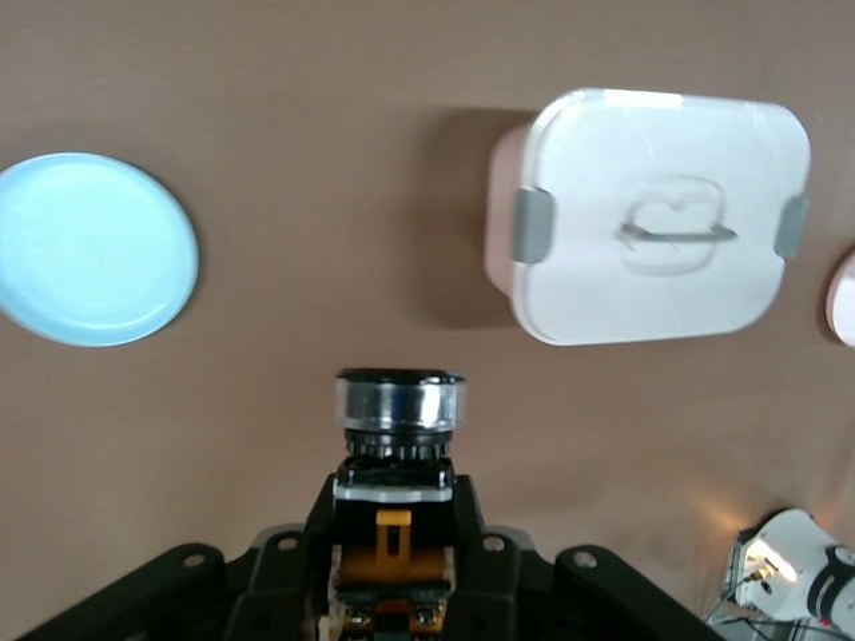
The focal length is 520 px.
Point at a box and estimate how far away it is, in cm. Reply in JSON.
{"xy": [661, 212], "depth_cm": 50.4}
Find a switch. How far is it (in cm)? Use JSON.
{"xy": [393, 530], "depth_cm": 13.0}
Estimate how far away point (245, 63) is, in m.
0.497
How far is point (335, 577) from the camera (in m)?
0.130
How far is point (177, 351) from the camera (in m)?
0.560
